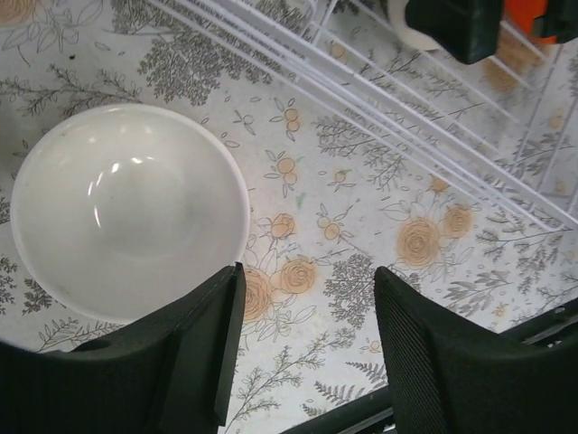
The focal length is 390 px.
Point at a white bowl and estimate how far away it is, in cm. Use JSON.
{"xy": [131, 208], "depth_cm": 25.4}
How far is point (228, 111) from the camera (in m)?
0.269
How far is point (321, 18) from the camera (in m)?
0.284
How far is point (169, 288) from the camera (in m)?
0.256
